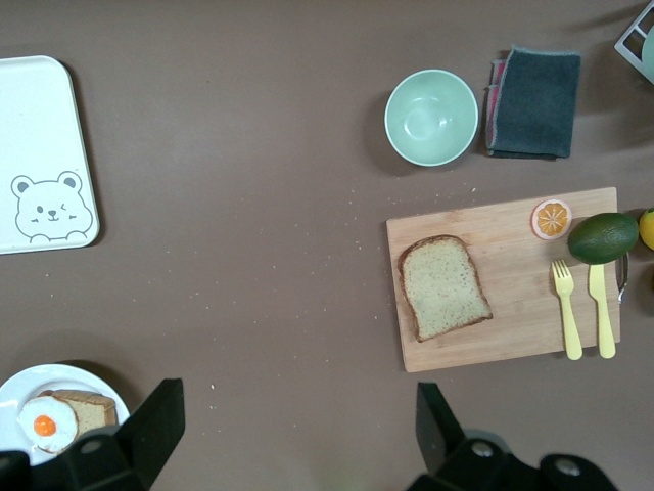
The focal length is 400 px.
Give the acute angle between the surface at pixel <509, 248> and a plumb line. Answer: 89 degrees
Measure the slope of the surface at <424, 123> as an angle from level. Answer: 5 degrees
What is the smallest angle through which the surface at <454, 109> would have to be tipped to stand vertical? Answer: 39 degrees
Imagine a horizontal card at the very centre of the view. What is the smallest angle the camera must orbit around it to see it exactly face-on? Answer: 10 degrees
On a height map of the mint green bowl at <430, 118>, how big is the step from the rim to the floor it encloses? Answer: 40 mm
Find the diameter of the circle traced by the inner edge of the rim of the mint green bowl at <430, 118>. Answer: 109 mm
